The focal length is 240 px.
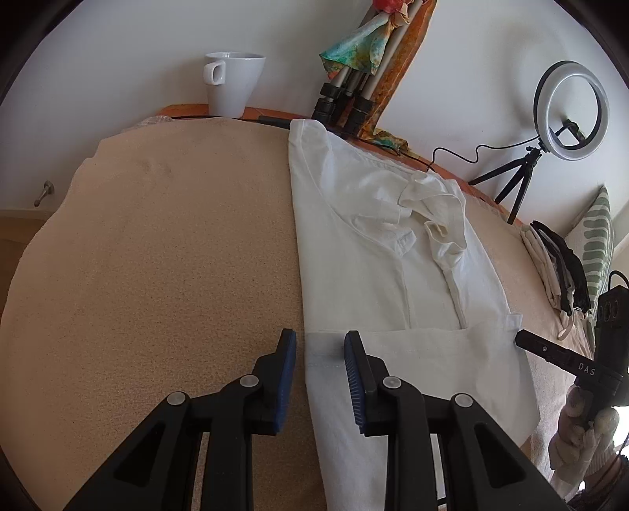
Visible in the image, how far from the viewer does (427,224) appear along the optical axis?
22.8 centimetres

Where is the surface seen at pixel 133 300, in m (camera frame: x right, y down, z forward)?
(-0.111, 0.017, 0.114)

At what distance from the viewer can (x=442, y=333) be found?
16.6 centimetres

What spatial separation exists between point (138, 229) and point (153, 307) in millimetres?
65

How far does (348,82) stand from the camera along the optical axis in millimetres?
262

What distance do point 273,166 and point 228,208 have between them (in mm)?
77

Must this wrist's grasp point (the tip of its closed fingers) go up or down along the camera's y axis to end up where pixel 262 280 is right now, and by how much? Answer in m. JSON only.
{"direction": "up", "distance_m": 0.029}

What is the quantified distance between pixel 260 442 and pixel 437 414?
0.290ft

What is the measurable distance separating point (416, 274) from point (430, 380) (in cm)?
9.1

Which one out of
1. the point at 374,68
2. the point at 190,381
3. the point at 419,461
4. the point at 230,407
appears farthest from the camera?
the point at 374,68

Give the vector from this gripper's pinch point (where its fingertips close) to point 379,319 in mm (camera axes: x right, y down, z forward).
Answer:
(42, -3, 26)

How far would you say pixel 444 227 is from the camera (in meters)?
0.225

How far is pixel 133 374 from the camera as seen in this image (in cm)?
9.3

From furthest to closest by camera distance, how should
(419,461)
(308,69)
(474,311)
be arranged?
(308,69), (474,311), (419,461)

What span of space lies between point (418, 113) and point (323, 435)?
47.2 cm

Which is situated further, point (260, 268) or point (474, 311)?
point (474, 311)

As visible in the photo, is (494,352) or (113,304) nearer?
(113,304)

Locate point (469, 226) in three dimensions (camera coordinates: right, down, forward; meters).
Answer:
(0.215, -0.064, 0.287)

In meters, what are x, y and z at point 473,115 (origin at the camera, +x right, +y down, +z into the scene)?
(0.302, -0.303, 0.321)

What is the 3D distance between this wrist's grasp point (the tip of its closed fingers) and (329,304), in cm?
2.4

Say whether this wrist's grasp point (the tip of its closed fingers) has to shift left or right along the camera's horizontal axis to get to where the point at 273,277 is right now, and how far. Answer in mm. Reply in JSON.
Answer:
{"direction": "left", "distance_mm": 29}

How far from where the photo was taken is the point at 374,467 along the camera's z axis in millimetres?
101

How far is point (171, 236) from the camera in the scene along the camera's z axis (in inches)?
5.71

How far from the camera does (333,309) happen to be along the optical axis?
0.147 meters

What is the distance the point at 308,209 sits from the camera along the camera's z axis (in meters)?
0.189

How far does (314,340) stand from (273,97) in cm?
37.6

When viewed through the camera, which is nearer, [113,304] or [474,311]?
[113,304]
